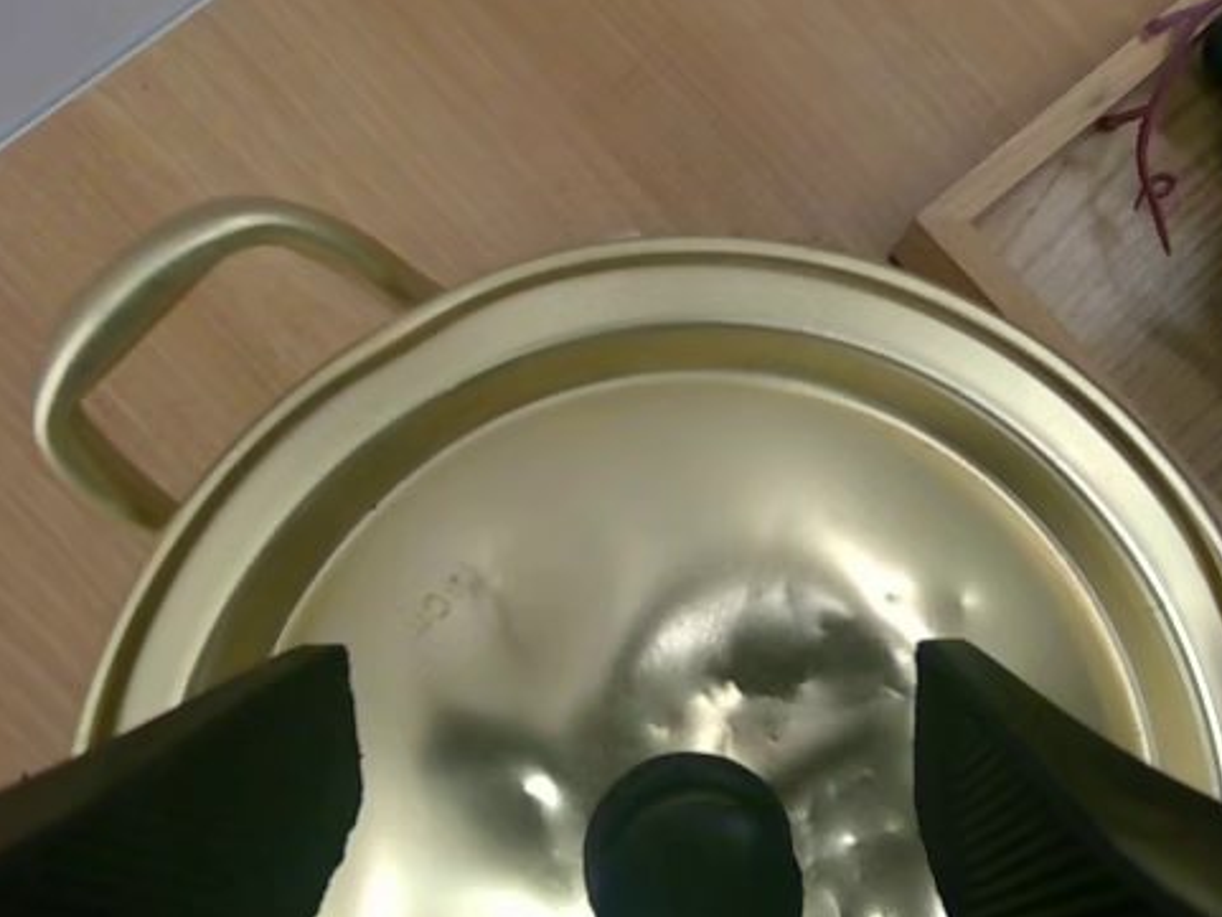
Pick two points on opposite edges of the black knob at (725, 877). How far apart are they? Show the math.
True size: about 2.3 cm
Endpoints: (594, 907), (797, 861)
Apparent size = sqrt((797 - 594)^2 + (907 - 861)^2) = 208 px
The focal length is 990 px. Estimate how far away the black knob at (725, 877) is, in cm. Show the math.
Distance = focal length * true size / apparent size = 990 * 2.3 / 208 = 10.9 cm
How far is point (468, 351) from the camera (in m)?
0.140
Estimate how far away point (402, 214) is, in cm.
21.9
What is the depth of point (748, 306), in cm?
14.3
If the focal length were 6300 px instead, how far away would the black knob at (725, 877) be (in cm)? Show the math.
Distance = focal length * true size / apparent size = 6300 * 2.3 / 208 = 69.7 cm
